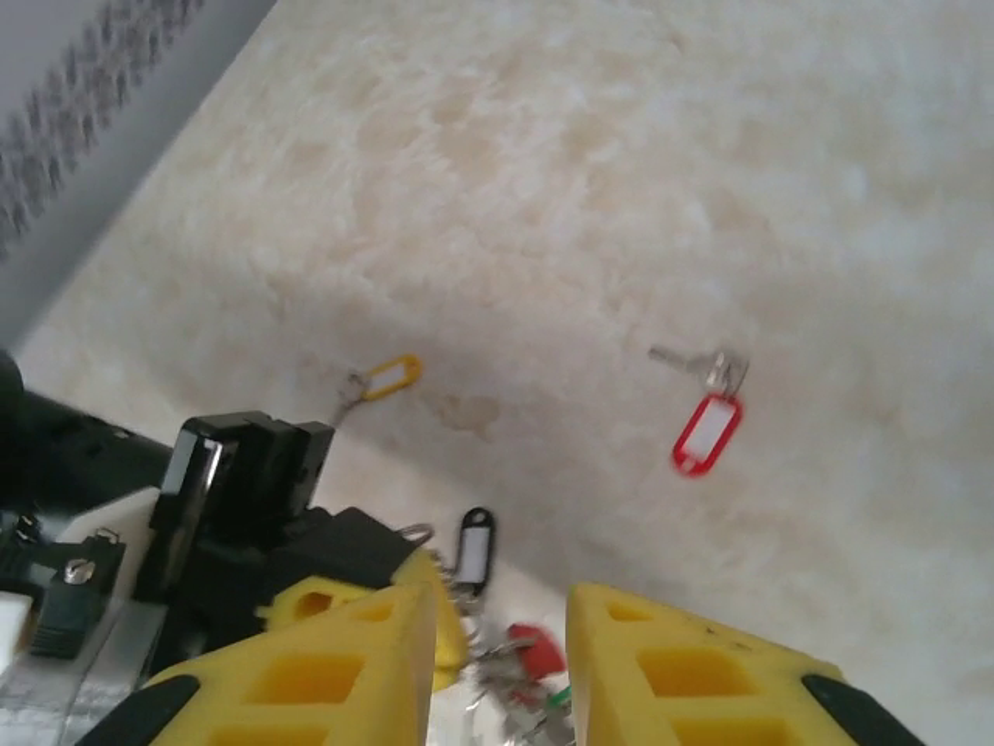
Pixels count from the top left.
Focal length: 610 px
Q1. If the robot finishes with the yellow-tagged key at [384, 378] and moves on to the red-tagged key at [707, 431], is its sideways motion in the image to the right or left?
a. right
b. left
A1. a

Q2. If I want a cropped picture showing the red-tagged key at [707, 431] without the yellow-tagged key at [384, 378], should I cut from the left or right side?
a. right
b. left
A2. b

